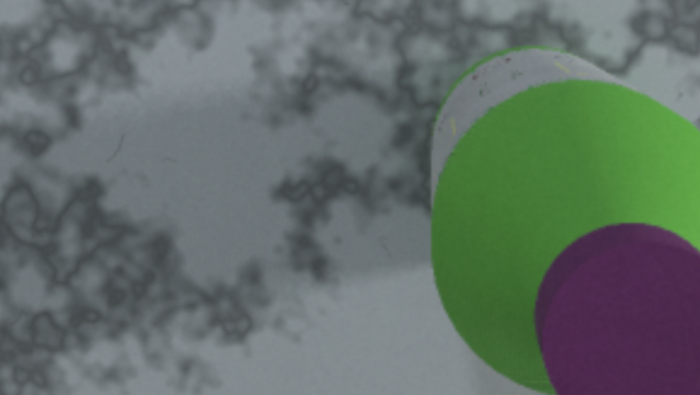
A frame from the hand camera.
**Could you estimate how far the bottle at x=616, y=287 is from the camera? I need it in millimeters.**
~161 mm

**Let me know the depth of point x=301, y=117. I need it in millimeters.**
~351 mm

**Which lies at a shorter distance from the camera: point x=626, y=93 or point x=555, y=270?**
Point x=555, y=270

**What depth would a depth sensor at the camera report for point x=439, y=330? I need it in millimeters.**
~361 mm

**Judge whether point x=616, y=98 lies more than 300 mm away from the camera.**
No

